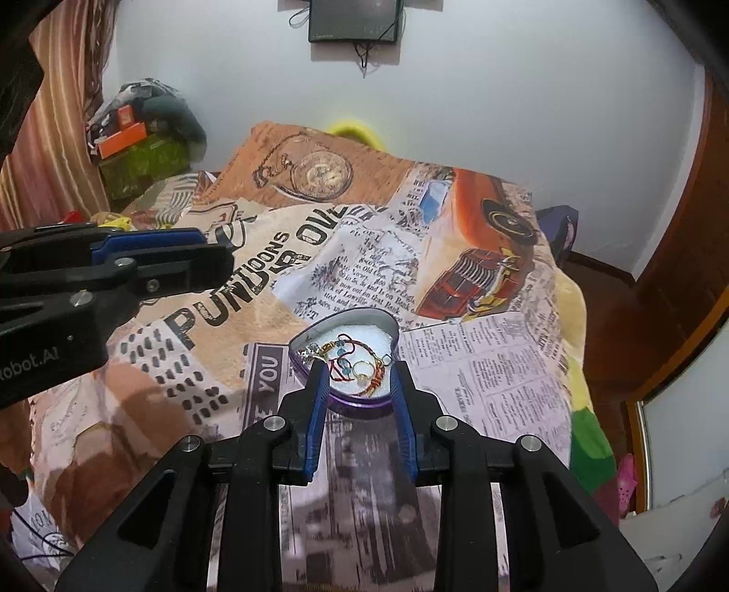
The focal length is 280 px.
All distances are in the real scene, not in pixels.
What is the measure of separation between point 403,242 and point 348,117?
1.14m

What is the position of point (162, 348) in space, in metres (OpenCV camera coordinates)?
(-0.171, 0.042, 0.205)

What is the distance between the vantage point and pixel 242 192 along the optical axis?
51.6 centimetres

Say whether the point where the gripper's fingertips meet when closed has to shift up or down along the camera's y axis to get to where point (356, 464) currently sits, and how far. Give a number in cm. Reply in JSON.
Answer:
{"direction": "down", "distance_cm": 8.4}

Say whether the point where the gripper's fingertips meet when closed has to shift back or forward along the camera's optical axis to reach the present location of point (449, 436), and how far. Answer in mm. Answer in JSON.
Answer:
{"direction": "back", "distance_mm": 60}

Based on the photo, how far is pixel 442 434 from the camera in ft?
0.23

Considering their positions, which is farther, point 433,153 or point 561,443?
point 433,153

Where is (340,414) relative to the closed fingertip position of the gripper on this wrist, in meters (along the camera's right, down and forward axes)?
(-0.014, 0.056, 0.089)

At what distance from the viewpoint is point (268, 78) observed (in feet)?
3.40

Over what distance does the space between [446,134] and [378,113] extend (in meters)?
0.33

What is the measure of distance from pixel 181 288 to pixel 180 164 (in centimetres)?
180.7

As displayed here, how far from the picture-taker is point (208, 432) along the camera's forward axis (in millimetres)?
170

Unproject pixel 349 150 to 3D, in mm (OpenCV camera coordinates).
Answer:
(-16, -384, 650)

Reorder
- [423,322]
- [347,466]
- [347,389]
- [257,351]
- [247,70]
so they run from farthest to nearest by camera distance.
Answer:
[247,70]
[423,322]
[257,351]
[347,389]
[347,466]

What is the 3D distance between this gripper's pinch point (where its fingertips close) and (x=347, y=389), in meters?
0.09

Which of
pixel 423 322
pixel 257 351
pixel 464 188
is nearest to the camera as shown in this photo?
pixel 257 351

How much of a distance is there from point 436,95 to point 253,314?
4.197 ft

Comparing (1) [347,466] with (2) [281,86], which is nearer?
(1) [347,466]

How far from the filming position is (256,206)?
477mm

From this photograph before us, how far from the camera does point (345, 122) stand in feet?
3.87

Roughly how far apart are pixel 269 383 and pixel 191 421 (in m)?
0.08

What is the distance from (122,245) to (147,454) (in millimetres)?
149

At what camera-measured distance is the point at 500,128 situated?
101.7 centimetres

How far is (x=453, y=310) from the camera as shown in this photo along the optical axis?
313 mm

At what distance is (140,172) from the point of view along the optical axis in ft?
3.47

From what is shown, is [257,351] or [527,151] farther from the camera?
[527,151]

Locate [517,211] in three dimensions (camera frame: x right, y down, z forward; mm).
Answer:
(379, -209, 557)
